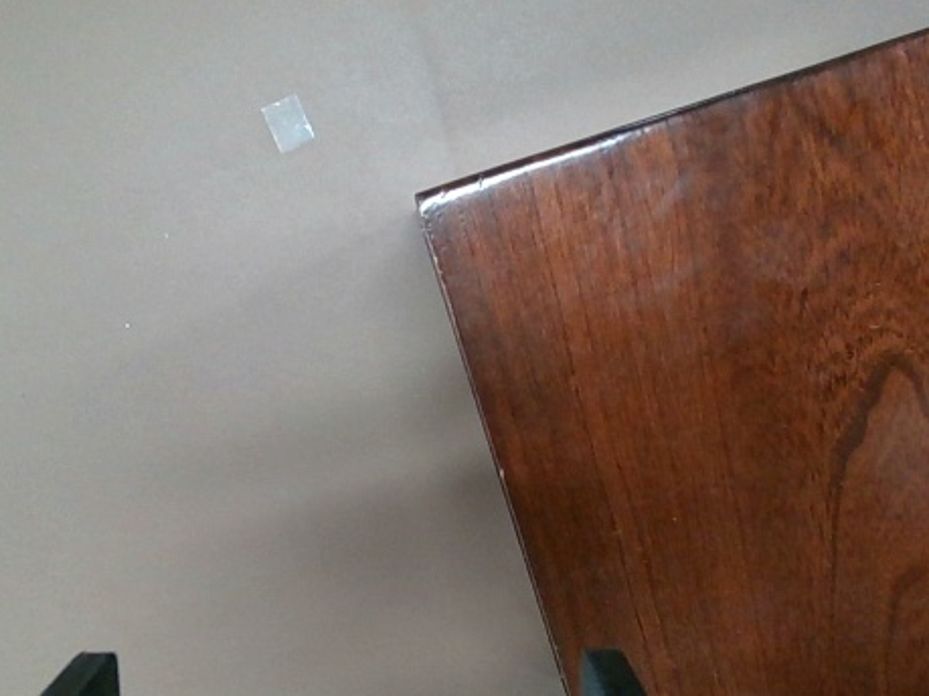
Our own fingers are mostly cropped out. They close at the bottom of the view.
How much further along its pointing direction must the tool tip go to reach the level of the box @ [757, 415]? 14.2 cm
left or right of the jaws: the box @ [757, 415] Right
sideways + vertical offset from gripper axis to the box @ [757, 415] Right by 14.8 cm, then up by 3.7 cm
